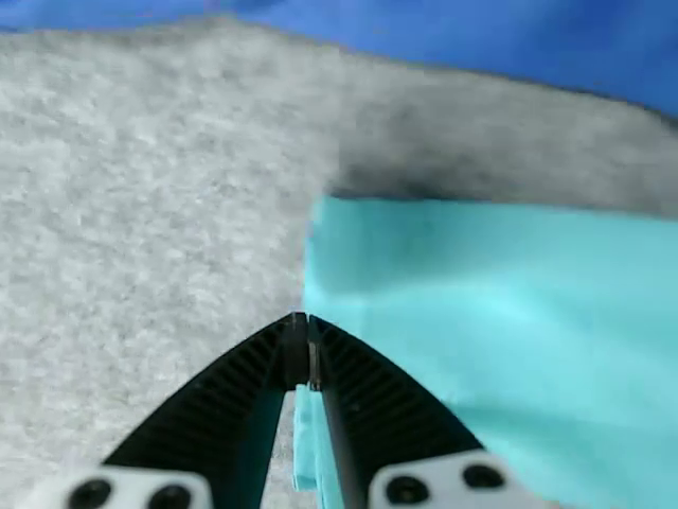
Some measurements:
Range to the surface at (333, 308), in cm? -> Roughly 15.4cm from the viewpoint.
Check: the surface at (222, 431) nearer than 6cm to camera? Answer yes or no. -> No
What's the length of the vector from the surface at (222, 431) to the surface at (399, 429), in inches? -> Roughly 1.3in.
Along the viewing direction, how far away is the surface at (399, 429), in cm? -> 8.8cm.
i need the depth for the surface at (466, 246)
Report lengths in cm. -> About 14.2cm from the camera.
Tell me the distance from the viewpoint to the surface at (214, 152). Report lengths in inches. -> 5.0in.
